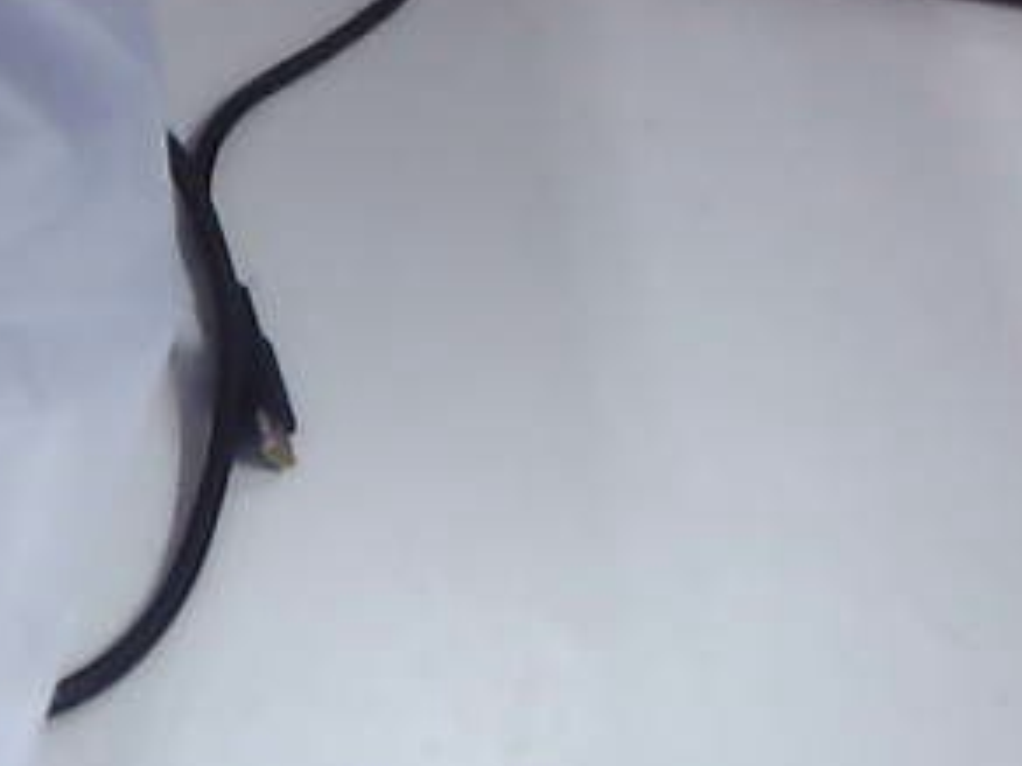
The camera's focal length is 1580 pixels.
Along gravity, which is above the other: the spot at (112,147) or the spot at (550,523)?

spot at (112,147)

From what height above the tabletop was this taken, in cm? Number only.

18.2

